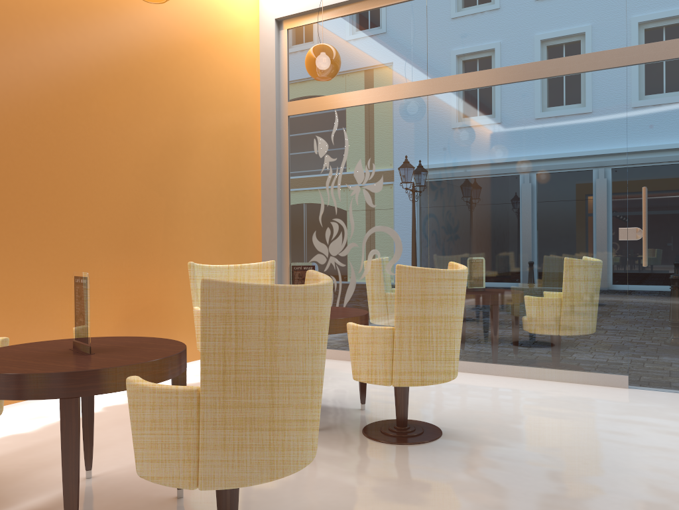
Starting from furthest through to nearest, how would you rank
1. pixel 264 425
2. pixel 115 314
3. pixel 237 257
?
pixel 237 257 > pixel 115 314 > pixel 264 425

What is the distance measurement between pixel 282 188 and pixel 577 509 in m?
4.41

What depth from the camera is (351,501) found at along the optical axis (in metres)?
2.57

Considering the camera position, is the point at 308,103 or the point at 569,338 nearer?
the point at 569,338

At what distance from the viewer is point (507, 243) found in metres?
5.02

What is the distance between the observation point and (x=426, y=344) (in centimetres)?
319

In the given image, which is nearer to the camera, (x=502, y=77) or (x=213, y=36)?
(x=502, y=77)

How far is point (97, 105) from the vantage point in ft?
14.6

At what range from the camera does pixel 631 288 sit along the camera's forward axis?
14.9 ft

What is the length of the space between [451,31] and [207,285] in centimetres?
430

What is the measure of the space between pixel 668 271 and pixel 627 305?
39cm

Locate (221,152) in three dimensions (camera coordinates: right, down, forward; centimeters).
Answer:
(-114, -99, 569)

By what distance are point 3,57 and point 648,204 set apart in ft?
15.4

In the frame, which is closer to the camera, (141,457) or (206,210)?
(141,457)

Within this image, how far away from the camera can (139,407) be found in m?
1.90

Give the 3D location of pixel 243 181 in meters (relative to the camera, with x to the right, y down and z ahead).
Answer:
(-0.98, -0.74, 5.96)

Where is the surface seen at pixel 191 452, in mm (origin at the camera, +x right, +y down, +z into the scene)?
(-458, 612, 1825)

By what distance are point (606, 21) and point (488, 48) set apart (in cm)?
94

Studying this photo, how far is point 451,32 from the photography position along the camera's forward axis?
5.25 metres

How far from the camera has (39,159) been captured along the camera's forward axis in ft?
13.3

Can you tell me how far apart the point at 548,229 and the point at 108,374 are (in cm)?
380

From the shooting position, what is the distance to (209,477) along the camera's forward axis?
1833 millimetres

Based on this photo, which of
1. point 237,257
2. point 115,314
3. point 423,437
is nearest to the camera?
point 423,437
